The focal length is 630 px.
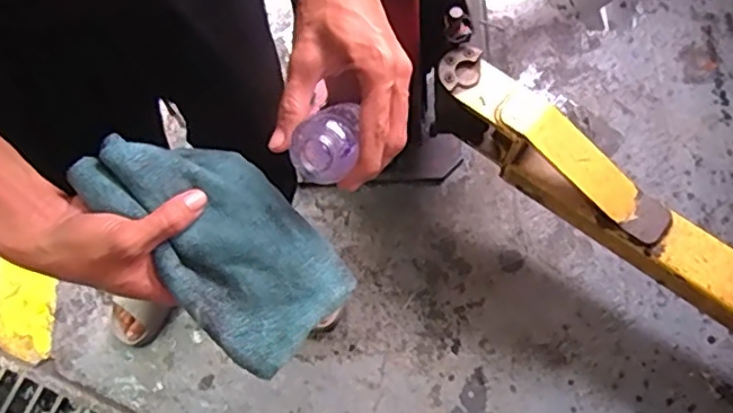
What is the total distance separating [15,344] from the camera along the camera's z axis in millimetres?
1388

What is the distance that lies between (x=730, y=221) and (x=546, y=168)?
20.93 inches

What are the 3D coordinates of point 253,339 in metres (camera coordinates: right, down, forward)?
(-0.082, 0.096, 0.459)

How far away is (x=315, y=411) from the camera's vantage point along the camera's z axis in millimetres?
1275

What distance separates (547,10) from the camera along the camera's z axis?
1579 millimetres

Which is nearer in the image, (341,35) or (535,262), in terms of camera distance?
(341,35)

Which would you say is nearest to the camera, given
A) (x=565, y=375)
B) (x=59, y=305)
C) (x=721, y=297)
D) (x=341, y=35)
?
(x=341, y=35)

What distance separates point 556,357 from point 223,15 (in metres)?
0.991

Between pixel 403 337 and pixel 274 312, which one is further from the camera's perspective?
pixel 403 337

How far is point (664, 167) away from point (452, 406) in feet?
2.298

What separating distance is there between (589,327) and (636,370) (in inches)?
4.64

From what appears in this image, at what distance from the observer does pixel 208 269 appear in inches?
18.32

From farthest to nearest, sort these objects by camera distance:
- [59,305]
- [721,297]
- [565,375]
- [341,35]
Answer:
[59,305]
[565,375]
[721,297]
[341,35]

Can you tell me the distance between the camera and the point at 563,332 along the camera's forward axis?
1.281m

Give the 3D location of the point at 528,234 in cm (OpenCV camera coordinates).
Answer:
(35.0, 6.0, 136.6)

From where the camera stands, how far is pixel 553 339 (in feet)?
4.197

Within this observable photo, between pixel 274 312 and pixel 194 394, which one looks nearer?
pixel 274 312

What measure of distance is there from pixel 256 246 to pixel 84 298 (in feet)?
3.622

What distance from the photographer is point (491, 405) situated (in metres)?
1.246

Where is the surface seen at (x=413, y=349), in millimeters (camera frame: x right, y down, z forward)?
(96, 294, 1303)

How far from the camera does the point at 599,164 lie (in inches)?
43.04

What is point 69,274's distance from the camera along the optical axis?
0.433 meters

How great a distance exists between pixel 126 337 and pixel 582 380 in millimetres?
947
